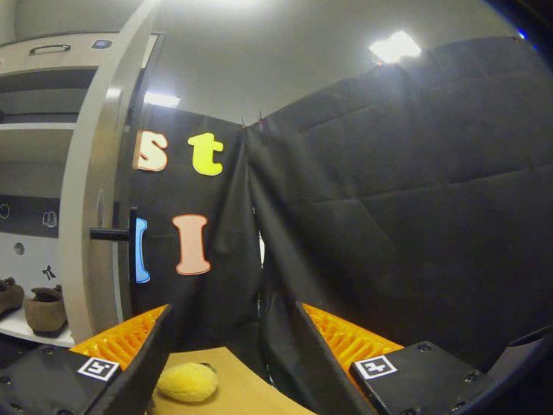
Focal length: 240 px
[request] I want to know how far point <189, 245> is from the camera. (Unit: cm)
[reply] 117.0
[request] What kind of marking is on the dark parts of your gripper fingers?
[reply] Each one has a square black-and-white marker, like a fiducial tag.
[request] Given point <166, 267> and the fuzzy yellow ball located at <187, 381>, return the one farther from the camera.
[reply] point <166, 267>
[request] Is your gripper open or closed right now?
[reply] It's open.
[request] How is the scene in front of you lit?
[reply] It's lit by bright ceiling lights, which look washed out white in the image.
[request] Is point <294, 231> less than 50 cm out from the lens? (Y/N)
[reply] N.
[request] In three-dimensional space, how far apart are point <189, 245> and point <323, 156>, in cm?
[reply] 82.6
